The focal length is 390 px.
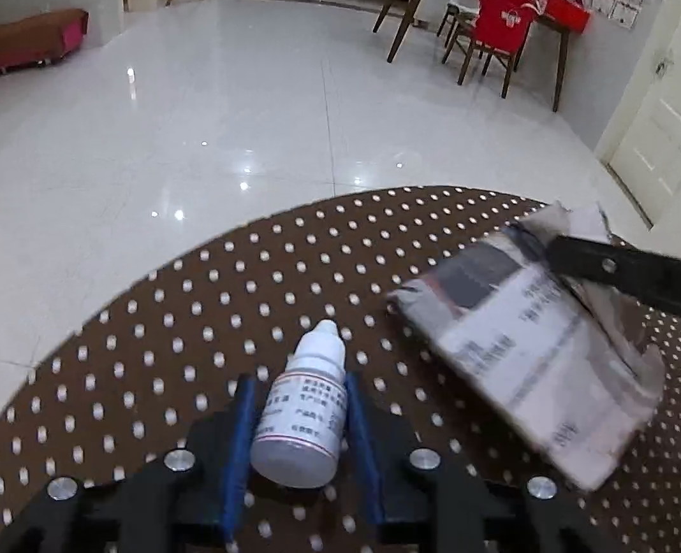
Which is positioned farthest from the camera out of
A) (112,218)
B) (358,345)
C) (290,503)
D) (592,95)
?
(592,95)

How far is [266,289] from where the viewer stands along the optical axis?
0.176 metres

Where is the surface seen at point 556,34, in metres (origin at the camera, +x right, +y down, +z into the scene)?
(1.951, -2.112, 2.592)

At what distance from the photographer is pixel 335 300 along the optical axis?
0.177 meters

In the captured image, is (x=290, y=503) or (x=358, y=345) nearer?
(x=290, y=503)

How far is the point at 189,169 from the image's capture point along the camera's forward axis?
1379 millimetres

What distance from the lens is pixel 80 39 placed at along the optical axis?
205.9 cm

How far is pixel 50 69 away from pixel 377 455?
307.2cm

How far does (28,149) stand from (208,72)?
3.639 feet

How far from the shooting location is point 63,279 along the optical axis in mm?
973

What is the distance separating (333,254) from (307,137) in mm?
1587

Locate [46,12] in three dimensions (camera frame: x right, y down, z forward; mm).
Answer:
(-2164, -2083, 1861)

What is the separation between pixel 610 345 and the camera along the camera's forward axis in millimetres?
152

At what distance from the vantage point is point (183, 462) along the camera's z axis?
0.246ft

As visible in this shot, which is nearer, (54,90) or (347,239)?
(347,239)

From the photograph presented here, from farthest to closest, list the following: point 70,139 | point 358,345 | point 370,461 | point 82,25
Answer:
point 82,25, point 70,139, point 358,345, point 370,461

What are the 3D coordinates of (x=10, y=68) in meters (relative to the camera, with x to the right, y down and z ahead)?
(-2.491, -1.674, 1.918)

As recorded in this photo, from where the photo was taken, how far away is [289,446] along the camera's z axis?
10.5 cm

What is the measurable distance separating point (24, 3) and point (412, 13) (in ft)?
9.790

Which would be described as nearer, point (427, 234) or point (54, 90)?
point (427, 234)

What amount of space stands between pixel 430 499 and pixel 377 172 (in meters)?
1.586

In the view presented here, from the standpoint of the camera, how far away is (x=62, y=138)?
55.39 inches

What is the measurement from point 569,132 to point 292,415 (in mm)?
3277
